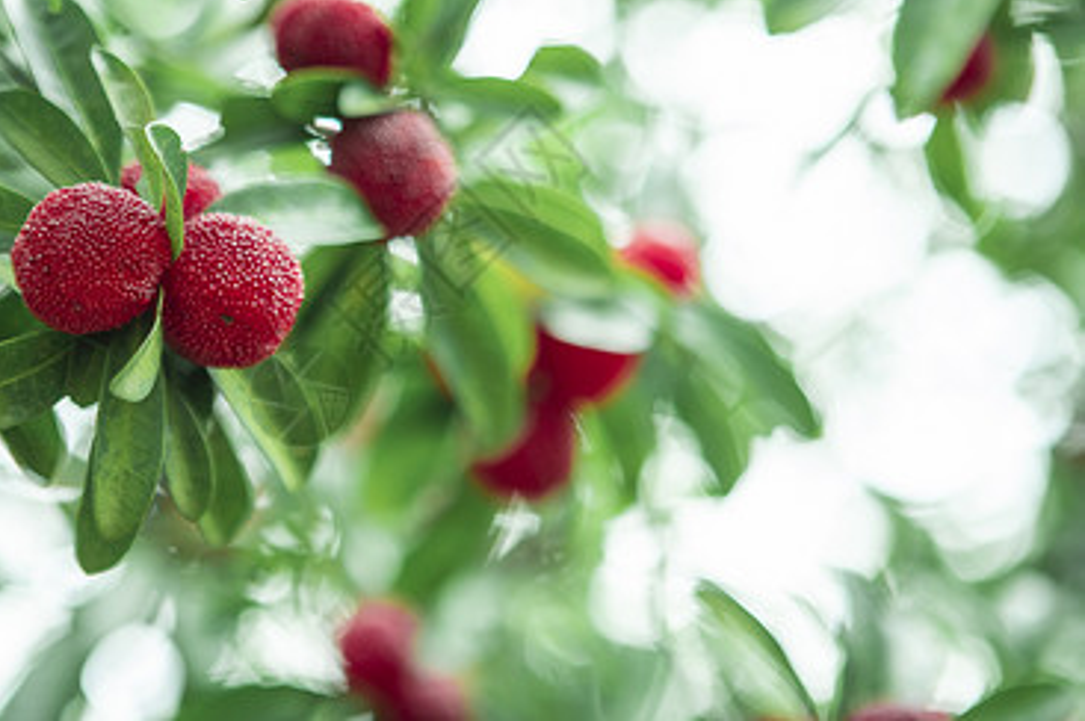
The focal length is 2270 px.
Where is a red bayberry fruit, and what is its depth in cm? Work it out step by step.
Location: (90, 258)
Edge pixels: (25, 294), (161, 220)
Apparent size = sqrt((161 - 25)^2 + (294 - 220)^2) = 155 px
True size: about 2.4 cm
Depth = focal length * true size / apparent size = 2270 * 2.4 / 155 = 35.1 cm
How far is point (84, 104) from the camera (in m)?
0.382
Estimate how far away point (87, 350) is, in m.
0.364
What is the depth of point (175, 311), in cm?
35.5
